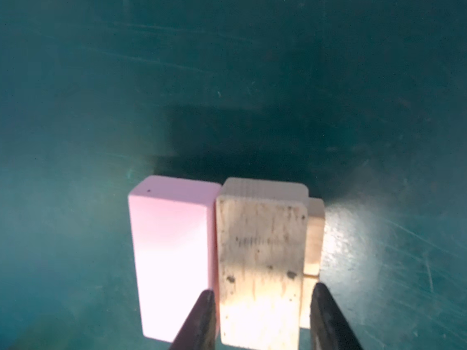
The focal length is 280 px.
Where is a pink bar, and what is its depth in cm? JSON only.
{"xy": [169, 259], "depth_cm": 9.5}
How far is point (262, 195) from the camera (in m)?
0.086
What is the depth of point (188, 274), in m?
0.095
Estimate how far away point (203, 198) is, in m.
0.090
